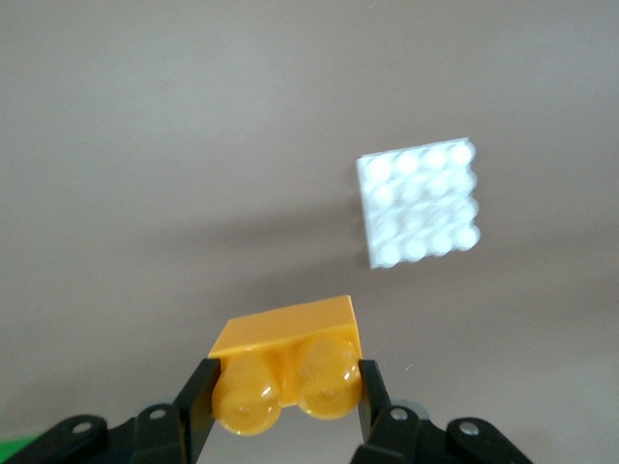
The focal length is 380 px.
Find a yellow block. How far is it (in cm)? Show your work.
Pixel: (293, 355)
Endpoints: (218, 380), (361, 352)
Size in the image = √((361 - 218)² + (380 - 352)²) = 146 px
Actual size ≈ 5.5 cm
Distance = focal length · actual size / size in the image = 380 · 5.5 / 146 = 14.3 cm
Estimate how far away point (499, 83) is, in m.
0.421
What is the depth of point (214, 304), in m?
0.419
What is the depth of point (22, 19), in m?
0.332
